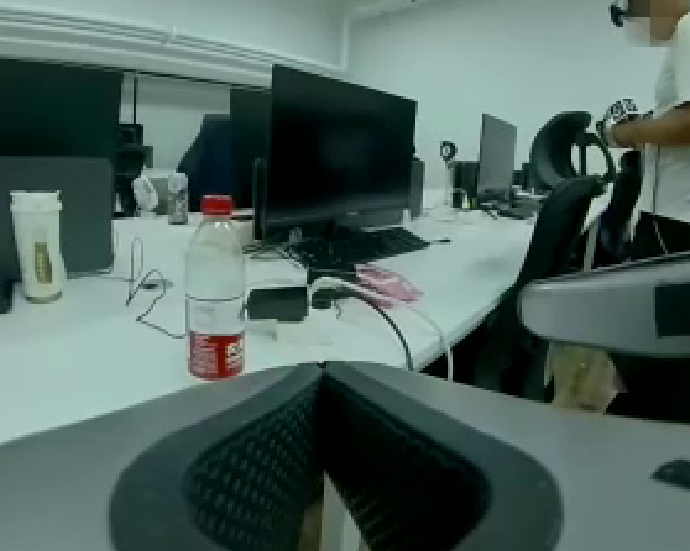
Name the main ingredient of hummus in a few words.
Chickpeas.

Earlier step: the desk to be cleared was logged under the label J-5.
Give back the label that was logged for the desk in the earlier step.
J-5

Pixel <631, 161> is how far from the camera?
219 cm

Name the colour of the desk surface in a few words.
White.

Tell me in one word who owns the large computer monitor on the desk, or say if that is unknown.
Unknown

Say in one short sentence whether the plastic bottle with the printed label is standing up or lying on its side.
The bottle is standing upright on the desk.

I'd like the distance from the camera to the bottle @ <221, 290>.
37 cm

